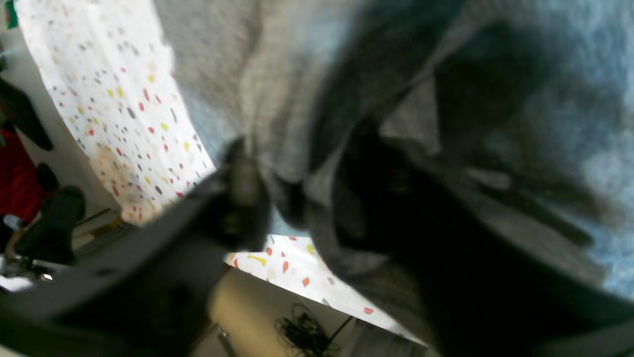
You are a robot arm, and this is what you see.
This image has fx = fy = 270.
Input: From the camera's point of view, how much farther is pixel 97,125 than pixel 539,38 in cm? Number only.
Output: 28.8
Input: From the camera's point of view, how much farther is pixel 23,50 than pixel 66,31 in cm? Number only.
Output: 11.1
Input: Camera distance of pixel 155,168 in cm? Number only.
Output: 33.0
Input: How far into the scene is pixel 165,198, counting from the camera in cm? Number only.
Output: 35.7
Input: What's the camera's distance to pixel 78,90 in cm? Number only.
Output: 35.1
Input: Distance from pixel 23,50 to pixel 66,31 in cm? Number only.
Output: 21.0
